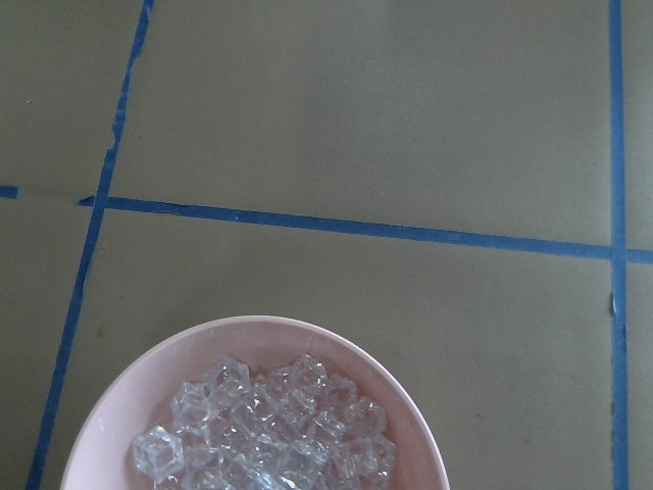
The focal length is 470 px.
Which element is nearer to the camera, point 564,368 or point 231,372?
point 231,372

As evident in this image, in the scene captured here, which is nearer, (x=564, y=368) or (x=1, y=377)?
(x=564, y=368)

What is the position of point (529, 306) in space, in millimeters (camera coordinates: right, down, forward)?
(147, 46, 345)

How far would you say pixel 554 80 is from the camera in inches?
14.95

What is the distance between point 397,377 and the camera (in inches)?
13.38

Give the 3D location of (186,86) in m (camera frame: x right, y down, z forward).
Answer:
(-0.120, -0.133, 0.399)

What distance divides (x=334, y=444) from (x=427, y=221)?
0.570ft

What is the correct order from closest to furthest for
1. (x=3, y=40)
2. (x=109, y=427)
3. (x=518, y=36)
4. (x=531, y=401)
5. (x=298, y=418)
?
1. (x=109, y=427)
2. (x=298, y=418)
3. (x=531, y=401)
4. (x=518, y=36)
5. (x=3, y=40)

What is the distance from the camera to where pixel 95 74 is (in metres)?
0.41

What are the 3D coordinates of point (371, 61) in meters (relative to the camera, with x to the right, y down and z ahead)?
(0.037, -0.151, 0.393)

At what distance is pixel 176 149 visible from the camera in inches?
15.23

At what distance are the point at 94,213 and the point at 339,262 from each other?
0.662 ft

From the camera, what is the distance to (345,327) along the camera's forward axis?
1.146ft

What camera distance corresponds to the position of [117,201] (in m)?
0.38

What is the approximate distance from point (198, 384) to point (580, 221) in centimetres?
29.9

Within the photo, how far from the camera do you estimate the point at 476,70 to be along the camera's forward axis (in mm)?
385

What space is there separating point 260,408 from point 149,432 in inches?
2.78

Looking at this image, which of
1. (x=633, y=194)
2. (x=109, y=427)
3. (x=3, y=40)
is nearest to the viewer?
(x=109, y=427)

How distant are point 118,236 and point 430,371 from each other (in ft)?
0.86

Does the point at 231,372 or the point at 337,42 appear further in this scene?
the point at 337,42

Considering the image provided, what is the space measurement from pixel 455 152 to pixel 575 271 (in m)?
0.13

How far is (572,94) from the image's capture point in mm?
376

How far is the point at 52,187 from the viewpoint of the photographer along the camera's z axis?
1.271 feet
